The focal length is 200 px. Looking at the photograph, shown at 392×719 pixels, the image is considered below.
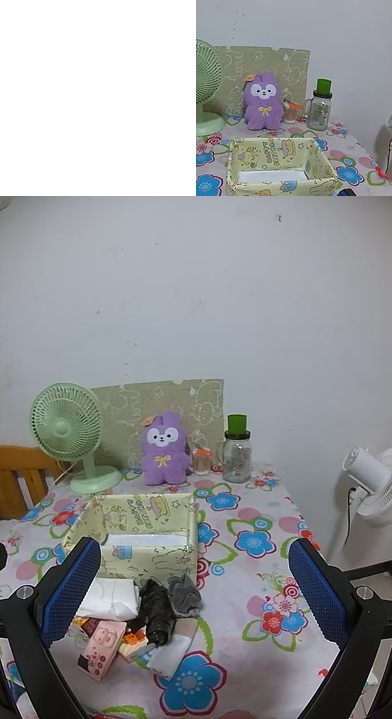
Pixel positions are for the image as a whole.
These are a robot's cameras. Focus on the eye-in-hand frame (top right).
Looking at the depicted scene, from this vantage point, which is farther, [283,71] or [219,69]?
[283,71]

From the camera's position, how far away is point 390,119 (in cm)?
84.9

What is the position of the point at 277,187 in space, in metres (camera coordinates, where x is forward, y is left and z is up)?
(0.291, 0.023, -0.143)

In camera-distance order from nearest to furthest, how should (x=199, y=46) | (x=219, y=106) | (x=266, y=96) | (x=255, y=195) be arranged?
1. (x=255, y=195)
2. (x=199, y=46)
3. (x=266, y=96)
4. (x=219, y=106)

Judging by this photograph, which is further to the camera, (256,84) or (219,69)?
(256,84)

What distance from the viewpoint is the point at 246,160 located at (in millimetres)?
426

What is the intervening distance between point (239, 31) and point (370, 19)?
1.869 feet

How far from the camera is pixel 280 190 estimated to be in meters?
0.29

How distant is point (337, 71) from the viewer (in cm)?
83.7

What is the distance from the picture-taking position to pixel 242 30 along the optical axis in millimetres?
702

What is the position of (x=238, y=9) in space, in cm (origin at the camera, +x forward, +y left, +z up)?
(67.5, 19.2, 34.5)

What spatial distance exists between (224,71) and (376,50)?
68.0cm

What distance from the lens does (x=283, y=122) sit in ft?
2.52

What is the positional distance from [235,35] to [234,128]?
1.164ft

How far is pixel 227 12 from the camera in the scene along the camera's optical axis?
66.8cm

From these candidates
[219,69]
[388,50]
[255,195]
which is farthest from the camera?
[388,50]

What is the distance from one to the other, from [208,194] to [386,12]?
998mm

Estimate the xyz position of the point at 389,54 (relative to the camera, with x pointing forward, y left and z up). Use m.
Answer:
(0.872, -0.473, 0.222)

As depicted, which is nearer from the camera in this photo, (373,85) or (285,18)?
(285,18)

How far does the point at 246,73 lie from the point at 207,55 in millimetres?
256

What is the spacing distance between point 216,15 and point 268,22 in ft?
0.65

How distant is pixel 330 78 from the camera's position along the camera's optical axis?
2.751 feet

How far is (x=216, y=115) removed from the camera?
0.71 meters
